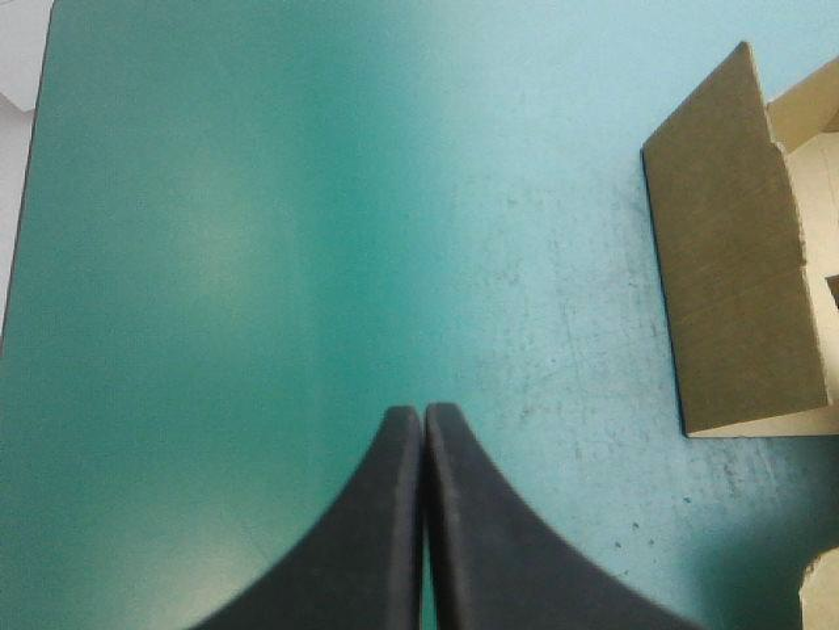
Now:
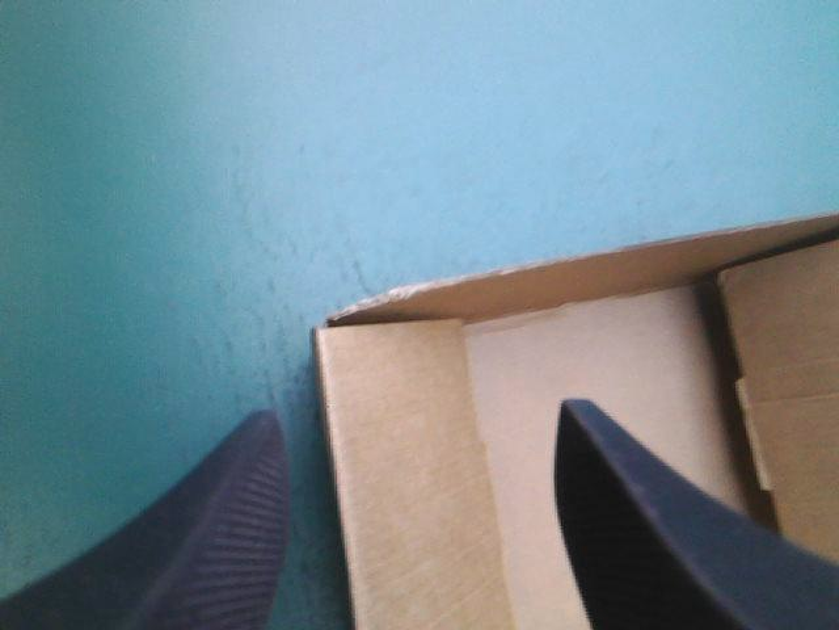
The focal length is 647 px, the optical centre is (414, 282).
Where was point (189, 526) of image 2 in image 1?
on the gripper
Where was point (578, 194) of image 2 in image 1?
out of view
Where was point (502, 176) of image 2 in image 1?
out of view
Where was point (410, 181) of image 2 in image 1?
out of view
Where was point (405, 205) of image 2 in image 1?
out of view
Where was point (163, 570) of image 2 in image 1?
on the gripper
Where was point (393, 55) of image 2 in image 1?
out of view
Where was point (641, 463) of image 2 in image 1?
on the gripper
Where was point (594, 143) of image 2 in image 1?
out of view
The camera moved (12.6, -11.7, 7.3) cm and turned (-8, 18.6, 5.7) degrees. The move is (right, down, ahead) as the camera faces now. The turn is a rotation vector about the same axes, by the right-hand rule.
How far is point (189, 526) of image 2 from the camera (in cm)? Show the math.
In image 1: it moves with the camera, so can't triangulate
Depth ≈ 8.0 cm
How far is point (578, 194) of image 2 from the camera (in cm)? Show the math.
In image 1: out of view, so can't triangulate
Depth ≈ 40.2 cm
